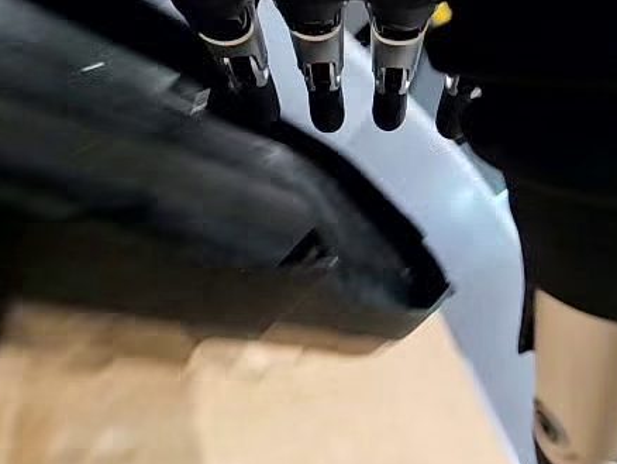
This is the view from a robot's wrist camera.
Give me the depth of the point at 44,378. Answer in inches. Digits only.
7.6
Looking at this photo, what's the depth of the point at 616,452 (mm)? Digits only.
70
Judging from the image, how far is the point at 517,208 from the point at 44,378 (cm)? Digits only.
20.0
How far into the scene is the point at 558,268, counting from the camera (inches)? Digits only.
2.5
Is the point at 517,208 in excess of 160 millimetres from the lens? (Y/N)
N
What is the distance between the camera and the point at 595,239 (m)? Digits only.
0.057
